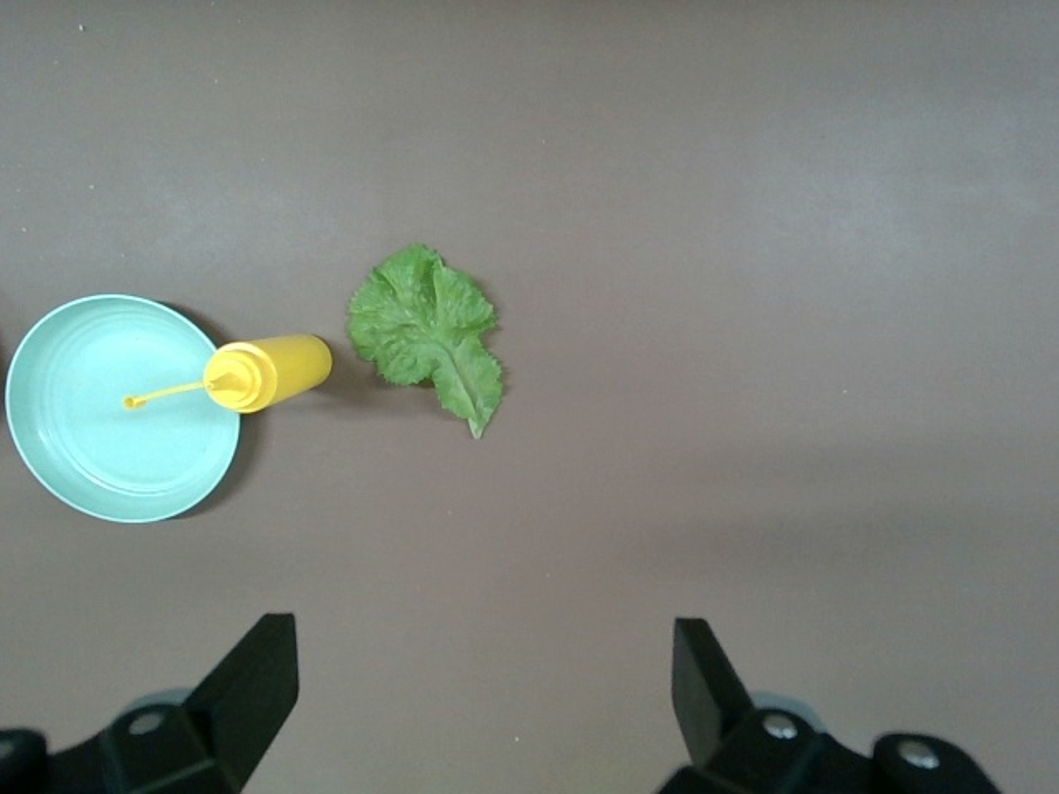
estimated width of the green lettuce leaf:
5.5 inches
